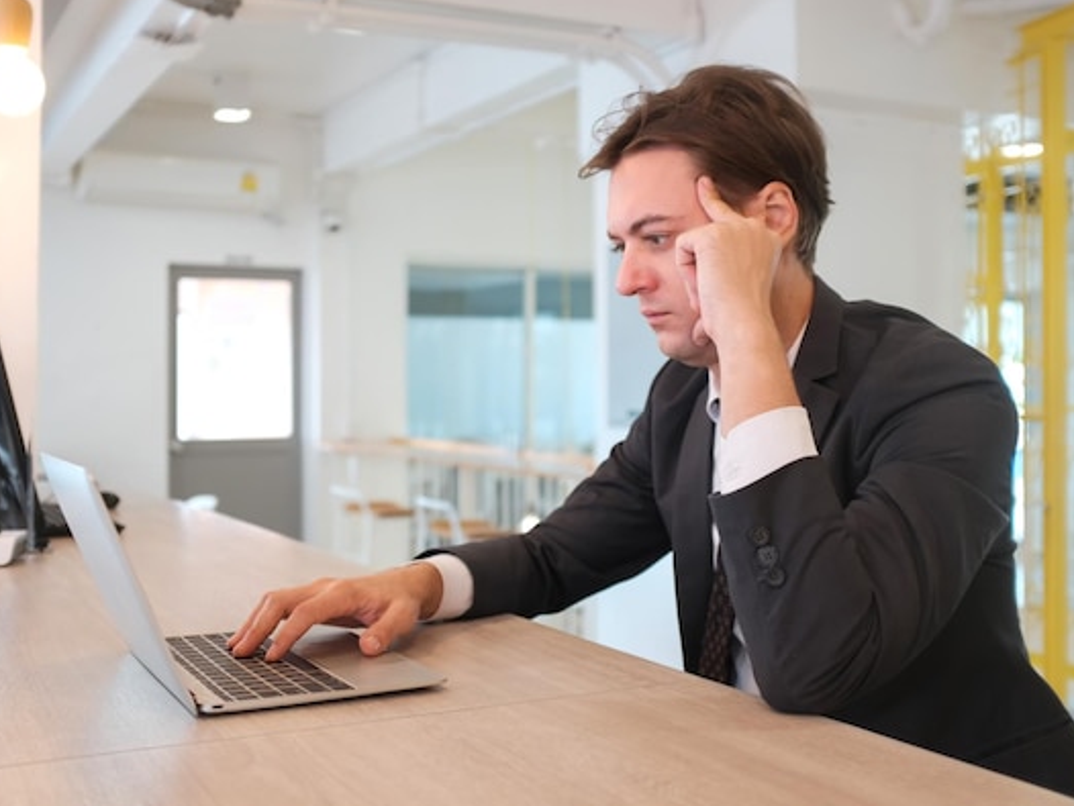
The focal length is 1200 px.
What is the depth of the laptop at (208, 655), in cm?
116.2
